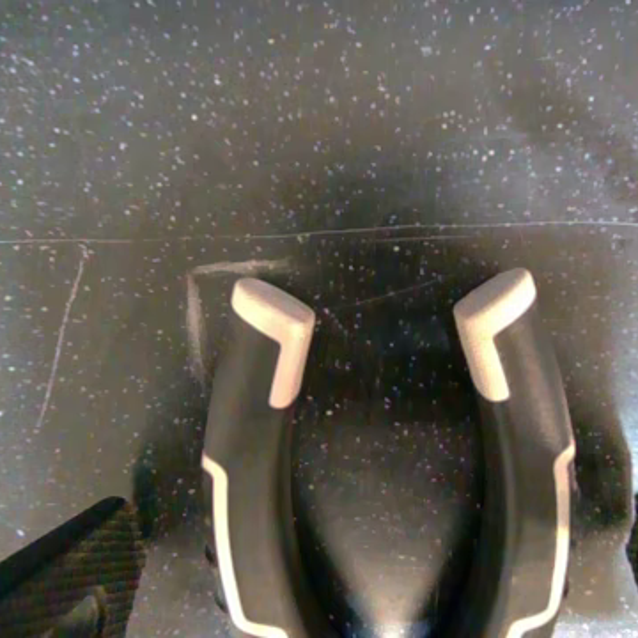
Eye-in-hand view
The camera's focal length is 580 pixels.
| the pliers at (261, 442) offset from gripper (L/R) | Left by 0.016 meters. |
